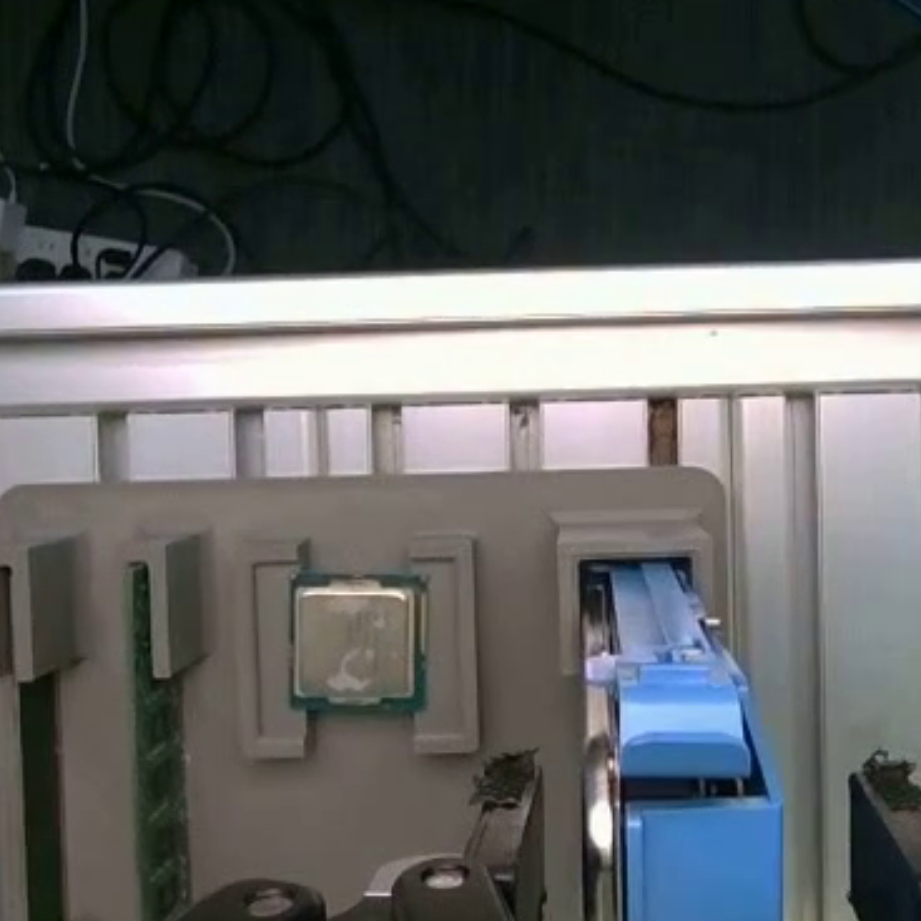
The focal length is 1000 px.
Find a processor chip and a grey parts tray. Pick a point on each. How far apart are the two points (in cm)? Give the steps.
Processor chip: pixel (355, 623), depth ≈ 26.5 cm
Grey parts tray: pixel (309, 799), depth ≈ 27.8 cm
Difference across the image ≈ 5.5 cm
Depth difference = 27.8 − 26.5 = 1.3 cm
Distance = √(difference across the image² + depth difference²) = √(5.5² + 1.3²) = 5.7 cm
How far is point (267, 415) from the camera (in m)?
0.28
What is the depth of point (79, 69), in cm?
108.5
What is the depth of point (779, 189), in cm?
107.9
